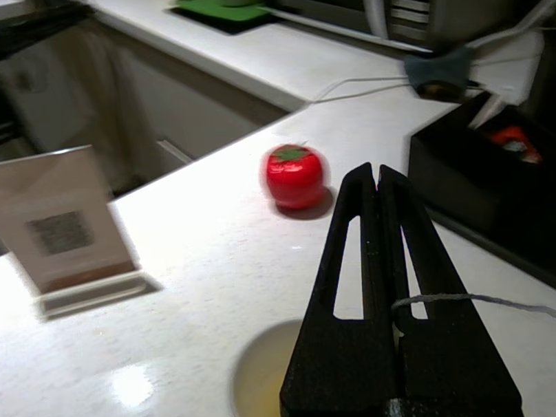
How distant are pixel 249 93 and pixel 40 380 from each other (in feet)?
2.192

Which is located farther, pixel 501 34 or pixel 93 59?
pixel 93 59

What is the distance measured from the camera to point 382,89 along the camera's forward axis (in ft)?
2.474

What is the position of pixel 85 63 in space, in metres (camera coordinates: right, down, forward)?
(-0.658, -0.503, 1.623)

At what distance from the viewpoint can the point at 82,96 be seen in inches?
65.28

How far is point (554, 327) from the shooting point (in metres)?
0.379

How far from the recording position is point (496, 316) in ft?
1.302

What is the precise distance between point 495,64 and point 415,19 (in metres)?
0.186

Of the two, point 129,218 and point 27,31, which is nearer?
point 129,218

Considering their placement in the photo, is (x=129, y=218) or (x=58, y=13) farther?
(x=58, y=13)

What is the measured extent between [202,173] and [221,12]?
2.041ft

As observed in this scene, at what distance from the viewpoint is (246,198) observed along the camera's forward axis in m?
0.574

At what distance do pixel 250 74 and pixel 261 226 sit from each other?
0.427m

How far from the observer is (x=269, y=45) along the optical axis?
3.140 feet

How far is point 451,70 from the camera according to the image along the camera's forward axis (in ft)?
2.303

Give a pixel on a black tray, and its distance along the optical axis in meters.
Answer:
(549,192), 0.487 meters

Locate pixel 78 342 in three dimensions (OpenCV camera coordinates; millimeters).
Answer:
(-183, 124, 439)

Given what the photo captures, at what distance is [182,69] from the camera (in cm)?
111.7
